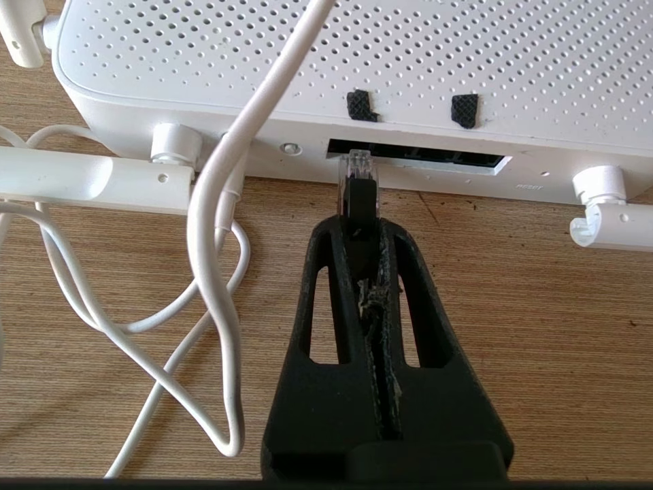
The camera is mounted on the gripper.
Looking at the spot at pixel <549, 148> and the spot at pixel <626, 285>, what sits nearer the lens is the spot at pixel <549, 148>.
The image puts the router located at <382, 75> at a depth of 138 millimetres.
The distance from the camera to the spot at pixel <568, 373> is 146 millimetres.
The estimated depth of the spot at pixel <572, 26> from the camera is 153 millimetres.
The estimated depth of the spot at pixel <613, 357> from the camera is 150 millimetres.
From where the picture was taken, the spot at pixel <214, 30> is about 137 millimetres away.
